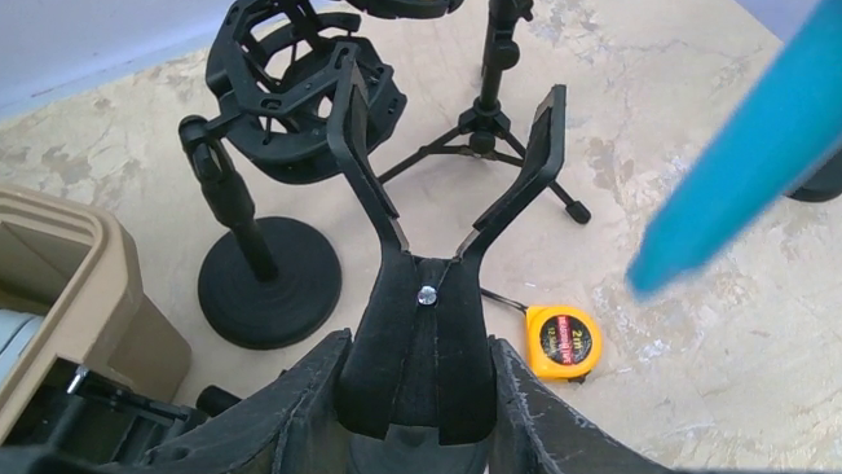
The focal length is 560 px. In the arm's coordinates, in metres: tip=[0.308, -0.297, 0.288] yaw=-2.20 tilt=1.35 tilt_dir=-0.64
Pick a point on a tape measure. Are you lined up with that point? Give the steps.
Tape measure: pixel (563, 333)
Going straight down, the gripper lands at: (422, 348)
Offset right in the picture ≈ 0.106 m
Offset up in the picture ≈ 0.103 m
Picture right, in the arm's axes = (cos(yaw), sin(yaw)) = (cos(-2.20), sin(-2.20)) = (-0.589, -0.808)
Picture up, in the arm's axes = (-sin(yaw), cos(yaw)) = (0.808, -0.589)
Move = offset right × picture right + offset up × picture up = 0.106 × (-0.589, -0.808) + 0.103 × (0.808, -0.589) = (0.021, -0.146) m
Target = tip + move = (0.308, -0.297) + (0.021, -0.146) = (0.329, -0.443) m
Length of the move = √(0.021² + (-0.146)²) = 0.148 m
Lined up (within 0.02 m)? 0.148 ≥ 0.02, so no
